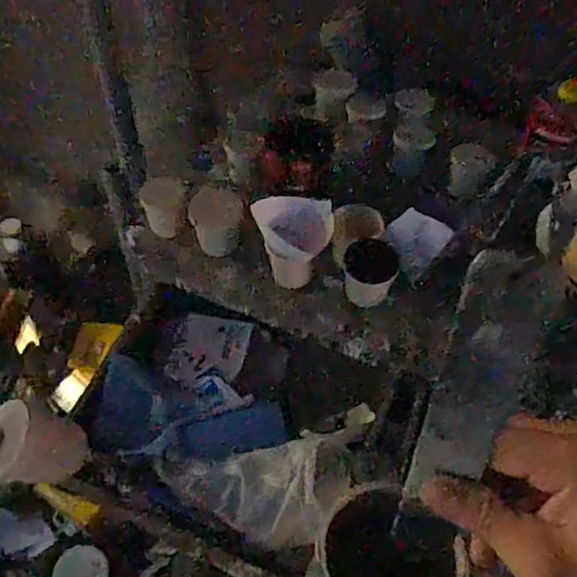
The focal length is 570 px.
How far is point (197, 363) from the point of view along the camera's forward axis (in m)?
0.94

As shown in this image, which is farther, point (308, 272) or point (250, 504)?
point (308, 272)

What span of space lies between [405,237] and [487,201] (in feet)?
0.42

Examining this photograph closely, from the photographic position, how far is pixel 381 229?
837mm

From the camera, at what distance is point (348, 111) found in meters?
0.86

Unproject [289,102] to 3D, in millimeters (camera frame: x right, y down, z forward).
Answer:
(2, -280, 864)

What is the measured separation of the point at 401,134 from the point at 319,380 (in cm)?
38.7

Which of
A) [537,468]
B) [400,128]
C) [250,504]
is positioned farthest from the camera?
[400,128]

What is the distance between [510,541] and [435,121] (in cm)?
68.2

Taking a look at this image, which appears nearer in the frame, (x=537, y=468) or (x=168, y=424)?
(x=537, y=468)

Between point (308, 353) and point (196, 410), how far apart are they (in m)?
0.21

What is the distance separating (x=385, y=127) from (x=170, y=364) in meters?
0.50

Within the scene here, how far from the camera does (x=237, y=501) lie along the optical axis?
29.93 inches

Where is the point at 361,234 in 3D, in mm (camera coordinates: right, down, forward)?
(106, -78, 833)

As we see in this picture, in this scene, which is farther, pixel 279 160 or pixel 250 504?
pixel 279 160

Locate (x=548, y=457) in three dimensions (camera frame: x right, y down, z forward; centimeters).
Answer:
(11.6, 7.6, 25.7)

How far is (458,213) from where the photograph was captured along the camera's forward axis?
0.84 m

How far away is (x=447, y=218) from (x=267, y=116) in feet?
1.02

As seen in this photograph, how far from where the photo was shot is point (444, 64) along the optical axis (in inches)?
31.51

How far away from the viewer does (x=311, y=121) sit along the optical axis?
869 mm

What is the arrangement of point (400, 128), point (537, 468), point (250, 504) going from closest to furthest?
point (537, 468)
point (250, 504)
point (400, 128)

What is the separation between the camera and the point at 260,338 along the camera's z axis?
934mm

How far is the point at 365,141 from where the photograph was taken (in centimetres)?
85.9
